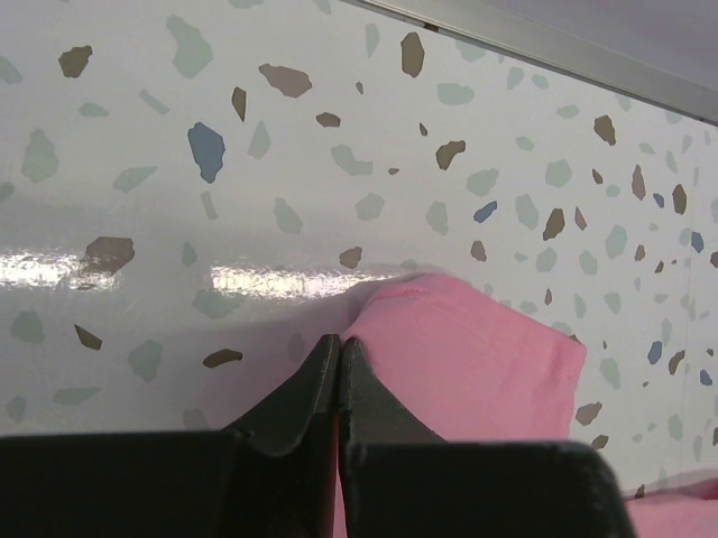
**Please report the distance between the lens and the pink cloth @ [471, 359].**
about 8.0 in

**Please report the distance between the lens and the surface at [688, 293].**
about 11.0 in

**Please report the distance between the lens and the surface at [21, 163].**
about 5.5 in

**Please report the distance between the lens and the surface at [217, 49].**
about 6.4 in

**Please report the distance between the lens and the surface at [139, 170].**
about 6.0 in

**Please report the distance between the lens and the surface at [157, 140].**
about 6.1 in

